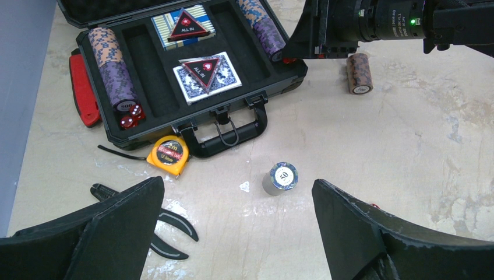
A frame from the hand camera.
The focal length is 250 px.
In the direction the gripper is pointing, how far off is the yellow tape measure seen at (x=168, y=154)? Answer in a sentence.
The fingertips would draw even with the yellow tape measure seen at (x=168, y=154) after a forward move of 16.3 centimeters.
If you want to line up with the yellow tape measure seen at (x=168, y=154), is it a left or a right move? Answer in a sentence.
To line up with the yellow tape measure seen at (x=168, y=154), the gripper must shift left.
